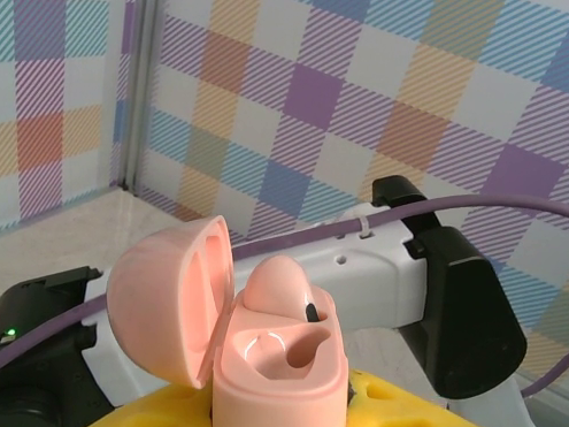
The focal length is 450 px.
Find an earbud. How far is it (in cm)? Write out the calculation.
Position in the image: (277, 290)
Endpoints: (248, 279), (311, 291)
Span in pixels = √((311 - 248)² + (291 - 279)²) = 64 px
Physical span ≈ 1.2 cm
Depth = focal length × physical span / span in pixels = 450 × 1.2 / 64 = 8.4 cm
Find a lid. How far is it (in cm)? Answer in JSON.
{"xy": [170, 284], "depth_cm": 6.6}
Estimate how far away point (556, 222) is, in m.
0.669
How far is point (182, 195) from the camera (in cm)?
95.3
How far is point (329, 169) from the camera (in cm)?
79.4
